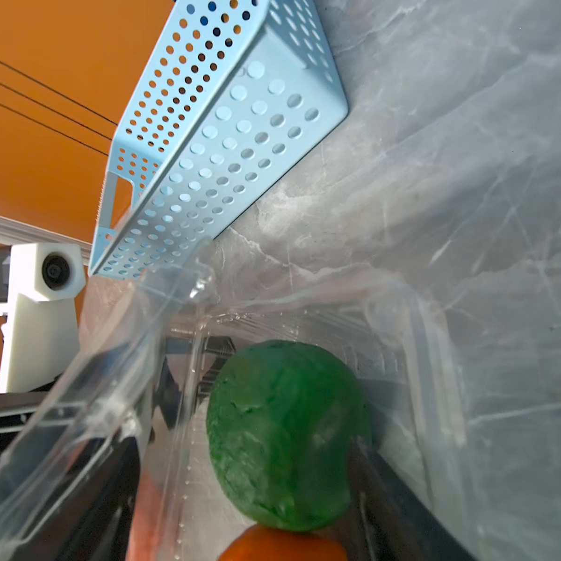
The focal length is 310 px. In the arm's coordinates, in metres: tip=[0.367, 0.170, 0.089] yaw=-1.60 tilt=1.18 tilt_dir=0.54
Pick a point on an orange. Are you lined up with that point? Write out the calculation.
Orange: pixel (285, 542)
Going straight down, the gripper lands at: (307, 452)
Error right in the image ~ -0.012 m
Error up in the image ~ -0.026 m
Image right, in the arm's axes = (cos(yaw), sin(yaw)) = (cos(-1.60), sin(-1.60)) = (-0.029, -1.000)
Image up, in the arm's axes = (-sin(yaw), cos(yaw)) = (1.000, -0.029)
Move = error right * image right + error up * image up = -0.012 * (-0.029, -1.000) + (-0.026) * (1.000, -0.029) = (-0.026, 0.013) m
Goal = tip + move = (0.367, 0.170) + (-0.026, 0.013) = (0.341, 0.183) m
Length of the move = sqrt((-0.026)**2 + 0.013**2) = 0.029 m
Lined up (within 0.02 m)? 0.029 >= 0.02, so no
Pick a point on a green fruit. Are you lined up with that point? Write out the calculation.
Green fruit: pixel (288, 406)
Going straight down, the gripper lands at: (307, 452)
Error right in the image ~ -0.004 m
Error up in the image ~ 0.014 m
Image right, in the arm's axes = (cos(yaw), sin(yaw)) = (cos(-1.60), sin(-1.60)) = (-0.029, -1.000)
Image up, in the arm's axes = (-sin(yaw), cos(yaw)) = (1.000, -0.029)
Move = error right * image right + error up * image up = -0.004 * (-0.029, -1.000) + 0.014 * (1.000, -0.029) = (0.014, 0.004) m
Goal = tip + move = (0.367, 0.170) + (0.014, 0.004) = (0.381, 0.174) m
Length of the move = sqrt(0.014**2 + 0.004**2) = 0.015 m
Lined up (within 0.02 m)? 0.015 < 0.02, so yes
